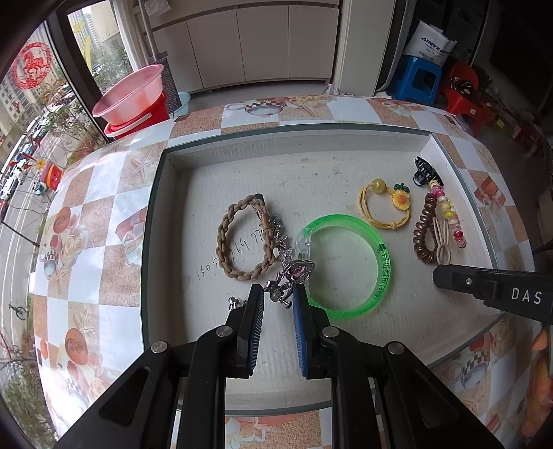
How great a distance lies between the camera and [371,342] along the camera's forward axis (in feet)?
0.432

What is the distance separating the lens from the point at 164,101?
0.748m

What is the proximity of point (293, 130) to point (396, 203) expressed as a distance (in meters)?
0.113

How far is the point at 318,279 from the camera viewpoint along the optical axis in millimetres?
150

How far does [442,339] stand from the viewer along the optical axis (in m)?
0.127

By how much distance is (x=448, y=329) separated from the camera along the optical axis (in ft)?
0.425

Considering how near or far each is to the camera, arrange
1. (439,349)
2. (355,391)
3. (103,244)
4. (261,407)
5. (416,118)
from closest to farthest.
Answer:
(355,391)
(261,407)
(439,349)
(103,244)
(416,118)

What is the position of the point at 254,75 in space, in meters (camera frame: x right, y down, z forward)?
(-0.161, -1.043, 1.093)

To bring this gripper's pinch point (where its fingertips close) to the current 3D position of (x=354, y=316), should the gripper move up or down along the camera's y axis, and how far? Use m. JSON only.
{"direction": "down", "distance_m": 0.023}

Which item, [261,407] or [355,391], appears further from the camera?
[261,407]

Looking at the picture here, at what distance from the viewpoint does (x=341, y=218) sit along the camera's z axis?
0.501ft

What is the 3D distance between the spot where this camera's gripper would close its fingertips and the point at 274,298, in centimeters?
0.6

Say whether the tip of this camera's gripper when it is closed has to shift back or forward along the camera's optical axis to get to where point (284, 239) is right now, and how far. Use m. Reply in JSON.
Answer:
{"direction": "forward", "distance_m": 0.029}

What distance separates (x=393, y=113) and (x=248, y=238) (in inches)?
10.24

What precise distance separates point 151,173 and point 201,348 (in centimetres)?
20.7

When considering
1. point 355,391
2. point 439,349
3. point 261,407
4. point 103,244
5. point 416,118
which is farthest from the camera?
point 416,118

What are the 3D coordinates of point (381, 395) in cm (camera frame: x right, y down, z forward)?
(3.7, 5.7, 5.4)

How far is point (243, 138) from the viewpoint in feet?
0.570

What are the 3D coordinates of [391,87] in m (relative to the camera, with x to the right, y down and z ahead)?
(0.789, -1.044, 1.071)

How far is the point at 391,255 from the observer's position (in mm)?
156

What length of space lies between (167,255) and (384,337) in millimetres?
181

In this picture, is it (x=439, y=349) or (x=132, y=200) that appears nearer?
(x=439, y=349)

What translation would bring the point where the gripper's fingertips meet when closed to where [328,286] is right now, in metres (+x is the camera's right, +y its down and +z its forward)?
(0.036, 0.001, 0.017)

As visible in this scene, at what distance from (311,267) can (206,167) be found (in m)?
0.140

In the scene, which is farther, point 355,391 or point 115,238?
point 115,238

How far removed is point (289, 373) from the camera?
4.97 inches

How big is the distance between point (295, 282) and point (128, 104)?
36.80 inches
